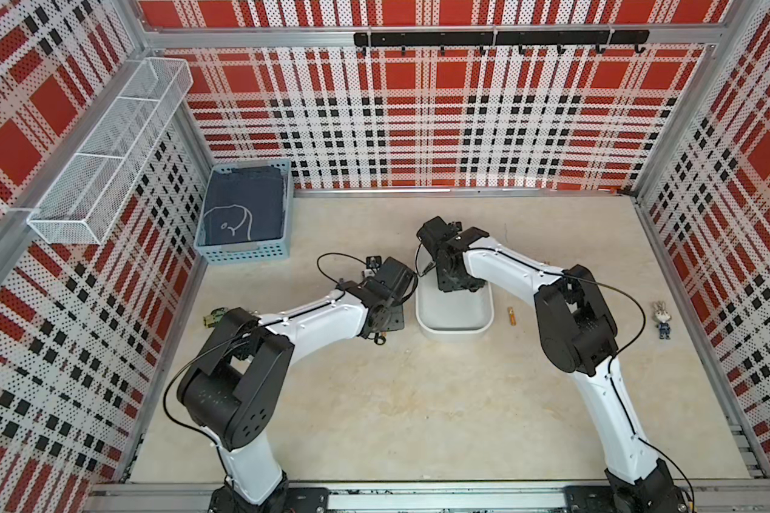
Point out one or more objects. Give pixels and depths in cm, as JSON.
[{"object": "white wire mesh shelf", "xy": [82, 207], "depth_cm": 69.4}, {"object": "small toy figure keychain", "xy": [661, 316], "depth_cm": 96.2}, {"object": "folded navy blue cloth", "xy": [243, 204], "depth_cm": 109.8}]
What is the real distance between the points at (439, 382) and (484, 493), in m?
0.208
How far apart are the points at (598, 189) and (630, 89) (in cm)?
31.4
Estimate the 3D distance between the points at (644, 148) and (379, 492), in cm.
103.1
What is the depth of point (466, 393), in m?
0.883
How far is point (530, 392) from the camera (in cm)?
88.9
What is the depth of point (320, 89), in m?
1.040
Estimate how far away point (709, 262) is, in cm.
100.3
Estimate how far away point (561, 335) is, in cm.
59.2
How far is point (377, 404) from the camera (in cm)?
87.2
